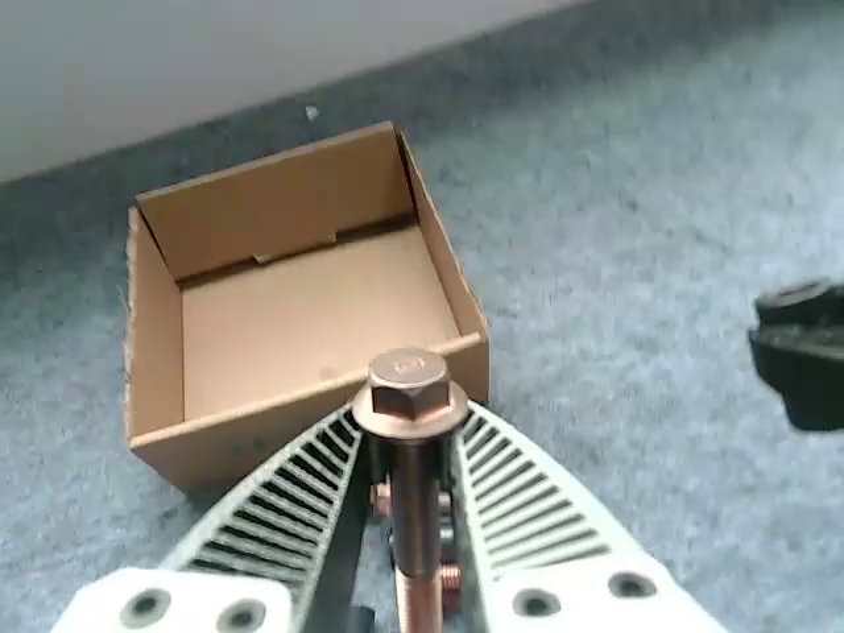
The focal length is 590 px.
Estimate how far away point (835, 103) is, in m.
0.377
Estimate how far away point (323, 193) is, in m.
0.338
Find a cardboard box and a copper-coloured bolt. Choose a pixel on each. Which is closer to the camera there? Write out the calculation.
Cardboard box: at (160, 331), depth ≈ 30.2 cm
Copper-coloured bolt: at (410, 388), depth ≈ 11.2 cm
Compare the depths: 11.2 < 30.2
Closer: copper-coloured bolt
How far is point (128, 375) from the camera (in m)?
0.256
